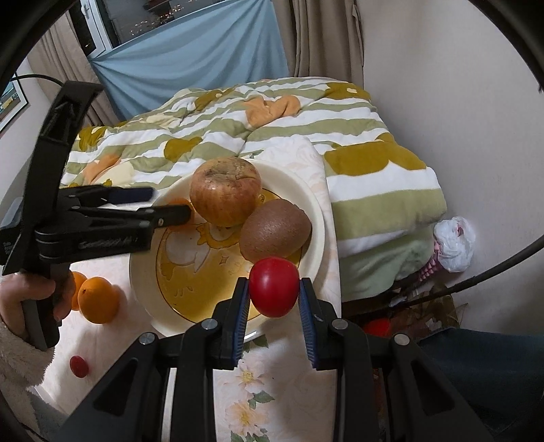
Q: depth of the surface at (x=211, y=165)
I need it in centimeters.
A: I'd estimate 18.4 centimeters.
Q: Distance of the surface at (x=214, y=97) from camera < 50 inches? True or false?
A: True
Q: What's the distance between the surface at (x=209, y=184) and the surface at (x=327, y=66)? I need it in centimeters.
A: The distance is about 127.6 centimeters.
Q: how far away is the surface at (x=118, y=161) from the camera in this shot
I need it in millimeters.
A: Close to 727 millimeters.
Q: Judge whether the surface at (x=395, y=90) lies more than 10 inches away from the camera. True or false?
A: True
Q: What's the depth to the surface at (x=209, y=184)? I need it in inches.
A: It's 6.7 inches away.
